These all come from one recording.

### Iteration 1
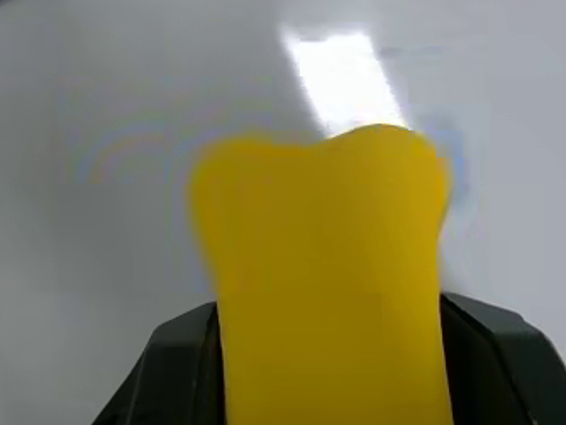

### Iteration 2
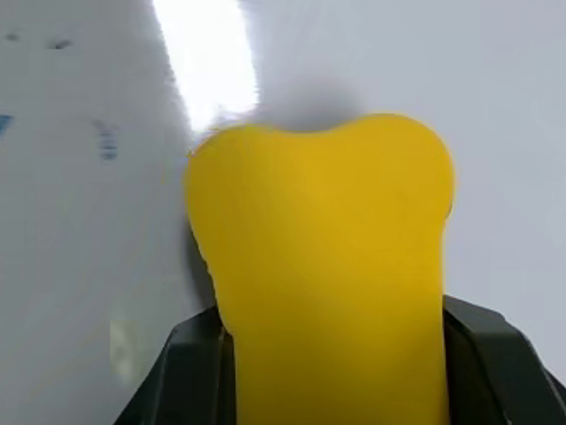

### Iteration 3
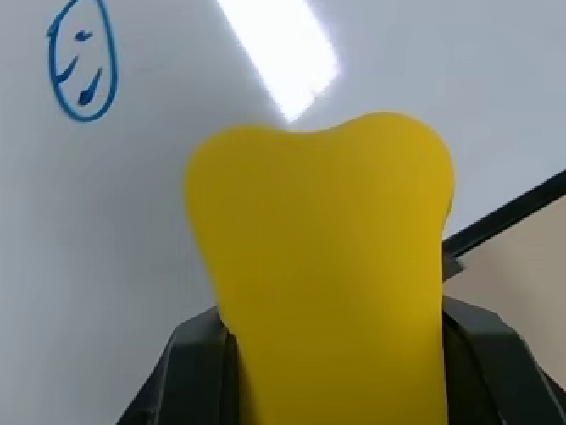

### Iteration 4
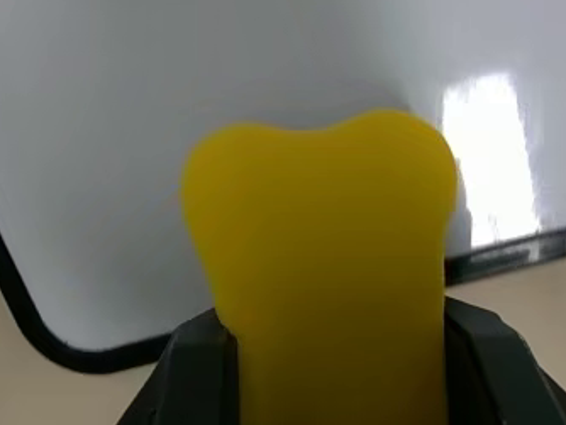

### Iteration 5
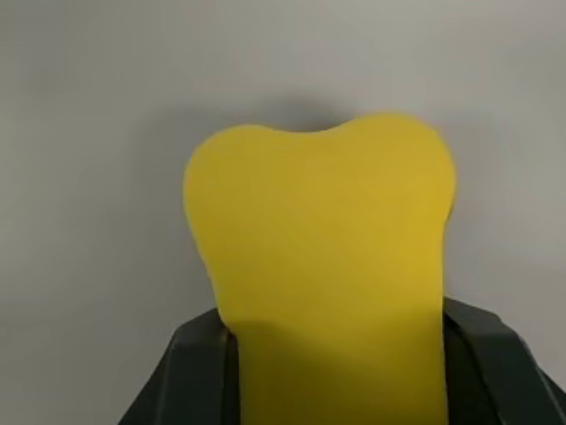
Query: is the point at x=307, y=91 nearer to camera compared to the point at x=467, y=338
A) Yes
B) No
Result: B) No
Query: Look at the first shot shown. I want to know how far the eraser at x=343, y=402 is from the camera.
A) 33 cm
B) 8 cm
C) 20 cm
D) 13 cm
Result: B) 8 cm
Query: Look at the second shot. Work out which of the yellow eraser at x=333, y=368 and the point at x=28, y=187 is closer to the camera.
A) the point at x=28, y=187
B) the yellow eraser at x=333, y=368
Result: B) the yellow eraser at x=333, y=368
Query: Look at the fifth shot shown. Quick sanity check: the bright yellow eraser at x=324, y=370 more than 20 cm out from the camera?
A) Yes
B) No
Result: B) No
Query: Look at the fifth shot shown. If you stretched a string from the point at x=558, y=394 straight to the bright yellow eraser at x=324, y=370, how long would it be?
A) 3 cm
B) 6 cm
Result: A) 3 cm
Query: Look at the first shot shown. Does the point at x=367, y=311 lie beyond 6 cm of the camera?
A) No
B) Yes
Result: B) Yes
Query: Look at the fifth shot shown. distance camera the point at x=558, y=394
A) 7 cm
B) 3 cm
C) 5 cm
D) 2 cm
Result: A) 7 cm
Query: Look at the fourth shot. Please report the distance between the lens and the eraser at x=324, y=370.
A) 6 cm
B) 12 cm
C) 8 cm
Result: C) 8 cm
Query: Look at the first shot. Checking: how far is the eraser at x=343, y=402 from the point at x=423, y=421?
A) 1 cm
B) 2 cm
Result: A) 1 cm
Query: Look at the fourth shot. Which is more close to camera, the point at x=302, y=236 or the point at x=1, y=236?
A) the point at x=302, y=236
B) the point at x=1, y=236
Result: A) the point at x=302, y=236
